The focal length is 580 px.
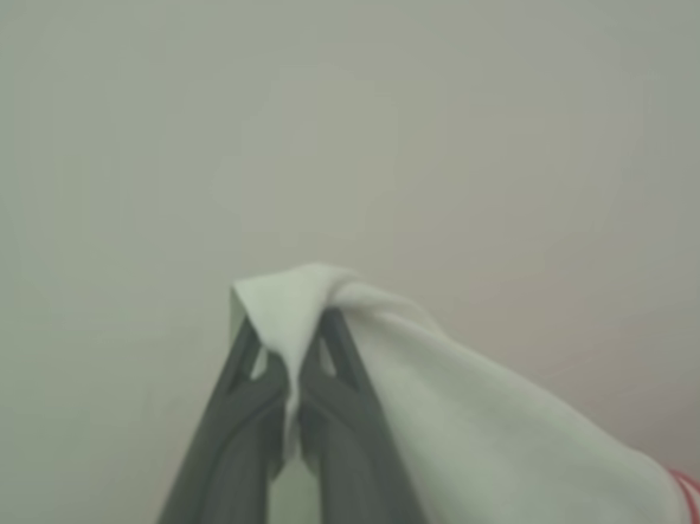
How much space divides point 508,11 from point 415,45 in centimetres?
5.5

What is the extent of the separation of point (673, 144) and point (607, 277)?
8.6 cm

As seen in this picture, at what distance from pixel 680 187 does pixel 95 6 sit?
12.94 inches

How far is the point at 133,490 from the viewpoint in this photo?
0.292 metres

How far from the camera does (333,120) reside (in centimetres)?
28.7

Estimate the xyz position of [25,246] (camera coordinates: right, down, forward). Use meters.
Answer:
(-0.151, -0.007, 0.260)

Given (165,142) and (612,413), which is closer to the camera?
(165,142)

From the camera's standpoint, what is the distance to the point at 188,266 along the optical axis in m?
0.281

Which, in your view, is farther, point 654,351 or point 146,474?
point 654,351

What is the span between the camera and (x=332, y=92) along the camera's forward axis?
0.286 metres

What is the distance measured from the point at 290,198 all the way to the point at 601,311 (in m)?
0.194

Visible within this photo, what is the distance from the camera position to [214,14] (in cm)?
26.6

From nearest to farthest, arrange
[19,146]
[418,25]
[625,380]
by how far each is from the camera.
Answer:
1. [19,146]
2. [418,25]
3. [625,380]

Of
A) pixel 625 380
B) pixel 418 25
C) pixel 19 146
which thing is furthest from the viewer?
pixel 625 380

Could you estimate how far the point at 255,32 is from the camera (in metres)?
0.272

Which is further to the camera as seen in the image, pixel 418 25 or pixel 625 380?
pixel 625 380

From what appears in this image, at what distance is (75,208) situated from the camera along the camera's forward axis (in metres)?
0.263

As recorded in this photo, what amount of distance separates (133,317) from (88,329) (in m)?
0.022

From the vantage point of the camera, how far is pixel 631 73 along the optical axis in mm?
327

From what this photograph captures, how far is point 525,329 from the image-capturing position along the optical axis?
333mm

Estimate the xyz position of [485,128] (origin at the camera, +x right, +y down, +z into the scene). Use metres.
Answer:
(0.071, -0.071, 0.309)

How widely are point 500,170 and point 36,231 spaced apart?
9.28 inches

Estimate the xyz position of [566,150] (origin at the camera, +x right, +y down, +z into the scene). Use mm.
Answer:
(119, -61, 323)
